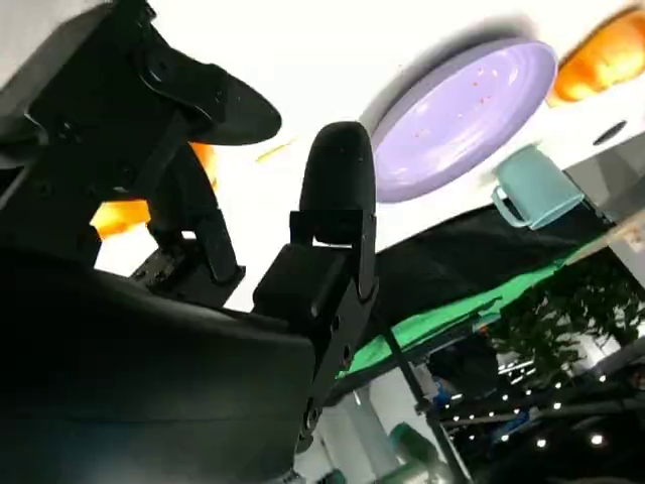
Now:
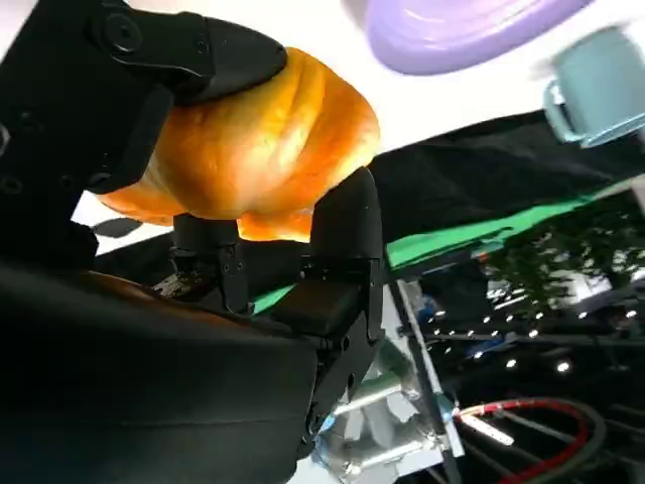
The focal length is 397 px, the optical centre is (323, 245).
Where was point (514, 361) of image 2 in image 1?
[544, 440]
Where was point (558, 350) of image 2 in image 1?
[586, 421]
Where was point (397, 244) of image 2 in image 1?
[401, 326]
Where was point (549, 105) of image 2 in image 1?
[497, 202]
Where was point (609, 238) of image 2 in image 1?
[603, 295]
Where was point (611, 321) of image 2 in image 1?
[631, 380]
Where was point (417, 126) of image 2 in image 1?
[403, 228]
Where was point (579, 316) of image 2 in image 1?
[600, 379]
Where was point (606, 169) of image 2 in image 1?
[570, 236]
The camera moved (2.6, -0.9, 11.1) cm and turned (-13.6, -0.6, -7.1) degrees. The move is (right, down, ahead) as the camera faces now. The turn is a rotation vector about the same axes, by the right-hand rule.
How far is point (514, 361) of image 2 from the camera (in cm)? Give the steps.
Match in image 1: (544, 440)
Lens distortion: small
With the camera's turn undone = (544, 440) rotated by (13.6, 0.6, 7.1) degrees = (512, 357)
Parallax in y = 357 − 361 = -4 px, too small to triangulate
Estimated depth ≈ 490.1 cm
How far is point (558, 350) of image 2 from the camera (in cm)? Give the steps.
Match in image 1: (586, 421)
Lens distortion: small
With the camera's turn undone = (586, 421) rotated by (13.6, 0.6, 7.1) degrees = (554, 346)
Parallax in x = 554 − 558 = -4 px, too small to triangulate
Estimated depth ≈ 467.3 cm
